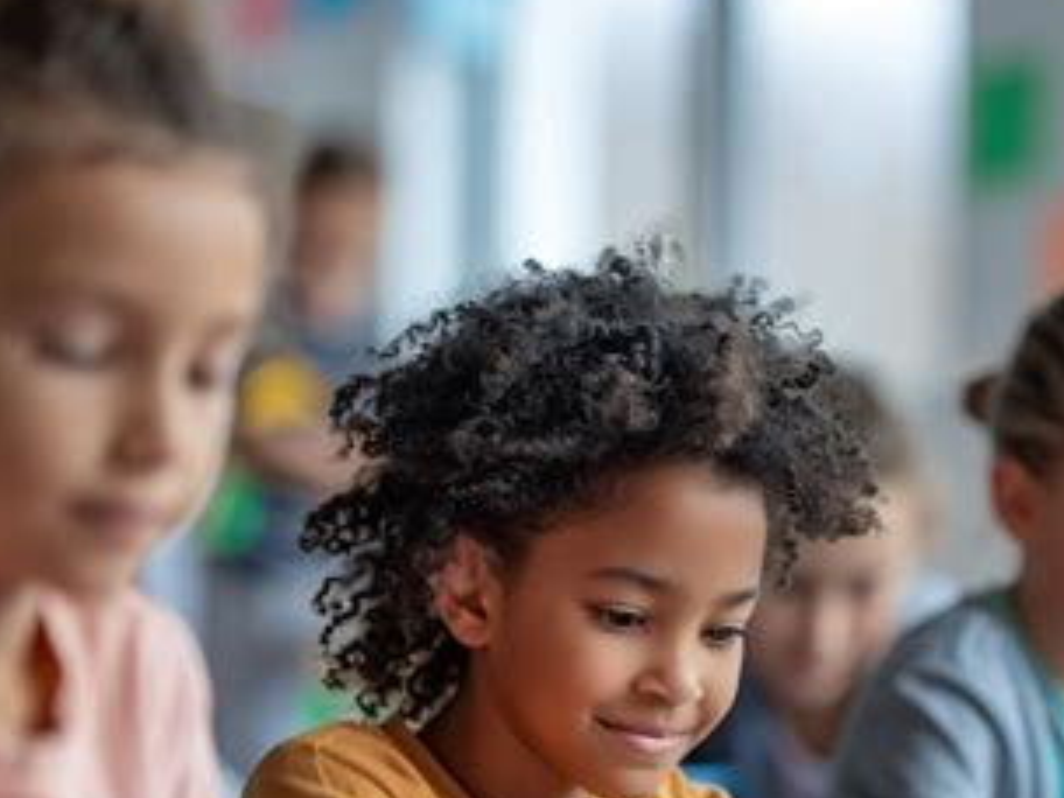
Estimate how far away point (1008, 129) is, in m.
5.10
